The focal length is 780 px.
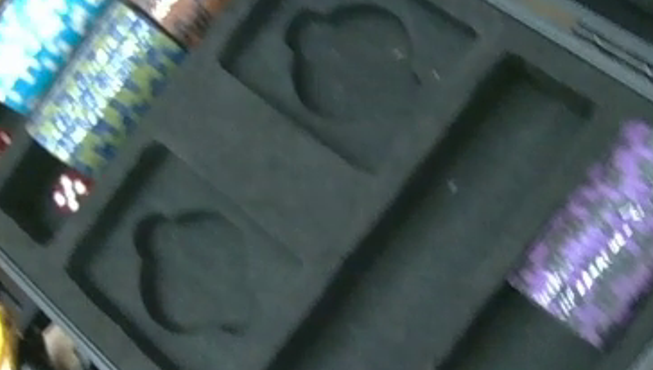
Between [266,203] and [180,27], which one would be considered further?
[180,27]

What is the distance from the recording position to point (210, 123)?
32.7cm

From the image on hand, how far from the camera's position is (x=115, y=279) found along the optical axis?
0.340m

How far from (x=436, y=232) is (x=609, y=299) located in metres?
0.080

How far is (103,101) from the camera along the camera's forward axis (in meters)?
0.336

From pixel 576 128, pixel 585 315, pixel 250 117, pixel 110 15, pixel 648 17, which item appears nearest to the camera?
pixel 585 315

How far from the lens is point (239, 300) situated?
0.319 metres

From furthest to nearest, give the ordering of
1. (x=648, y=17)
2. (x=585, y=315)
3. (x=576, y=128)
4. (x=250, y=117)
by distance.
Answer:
(x=250, y=117)
(x=576, y=128)
(x=648, y=17)
(x=585, y=315)

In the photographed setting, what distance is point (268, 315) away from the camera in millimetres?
300

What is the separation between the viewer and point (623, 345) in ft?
0.792

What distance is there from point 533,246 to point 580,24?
0.270ft

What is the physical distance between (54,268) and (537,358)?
20.3 cm

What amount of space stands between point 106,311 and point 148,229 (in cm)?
4.1

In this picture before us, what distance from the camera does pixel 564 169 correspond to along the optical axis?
0.264 metres

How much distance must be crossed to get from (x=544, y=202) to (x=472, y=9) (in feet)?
0.262

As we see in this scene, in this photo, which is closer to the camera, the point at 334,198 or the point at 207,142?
the point at 334,198

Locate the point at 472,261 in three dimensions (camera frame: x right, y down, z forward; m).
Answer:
(0.055, 0.029, 0.288)

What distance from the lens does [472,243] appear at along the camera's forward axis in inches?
11.43

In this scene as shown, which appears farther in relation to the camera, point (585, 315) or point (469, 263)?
point (469, 263)

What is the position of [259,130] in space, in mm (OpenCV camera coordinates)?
(-25, -21, 317)

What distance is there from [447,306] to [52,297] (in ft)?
0.555

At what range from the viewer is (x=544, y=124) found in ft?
0.962

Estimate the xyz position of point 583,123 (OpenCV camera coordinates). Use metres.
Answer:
(0.096, -0.023, 0.285)
